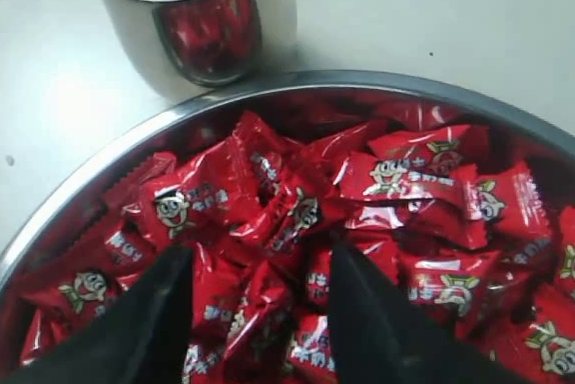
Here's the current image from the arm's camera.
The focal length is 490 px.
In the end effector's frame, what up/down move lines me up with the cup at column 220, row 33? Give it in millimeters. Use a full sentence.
The up/down move of the end effector in its own frame that lines it up with the cup at column 220, row 33 is 49 mm up.
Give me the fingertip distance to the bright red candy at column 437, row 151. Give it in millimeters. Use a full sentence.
The bright red candy at column 437, row 151 is located 83 mm from the end effector's fingertips.
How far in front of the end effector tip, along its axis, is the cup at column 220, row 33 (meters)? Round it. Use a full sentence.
Projected onto the approach axis, the distance from the fingertips to the cup at column 220, row 33 comes to 0.07 m.
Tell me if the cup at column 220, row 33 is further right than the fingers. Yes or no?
No.
